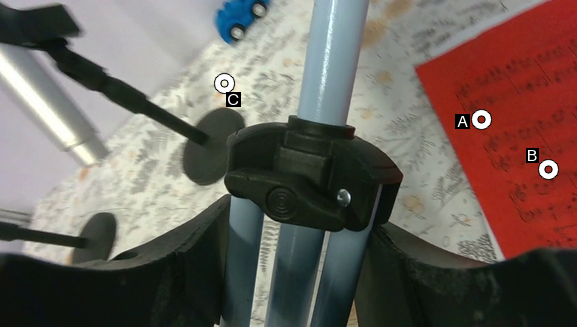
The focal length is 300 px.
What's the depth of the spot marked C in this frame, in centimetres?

Around 45.1 centimeters.

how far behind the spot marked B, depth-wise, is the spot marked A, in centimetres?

Around 3.1 centimeters.

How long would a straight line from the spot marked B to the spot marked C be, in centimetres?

Around 39.8 centimeters.

